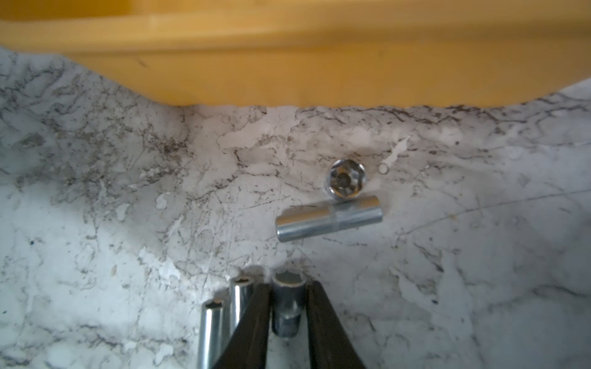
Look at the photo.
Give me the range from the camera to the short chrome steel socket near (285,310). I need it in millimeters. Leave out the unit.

88

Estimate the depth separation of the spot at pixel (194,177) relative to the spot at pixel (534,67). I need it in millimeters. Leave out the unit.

54

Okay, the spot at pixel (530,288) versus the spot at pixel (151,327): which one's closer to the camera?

spot at pixel (530,288)

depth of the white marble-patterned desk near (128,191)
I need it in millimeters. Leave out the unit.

119

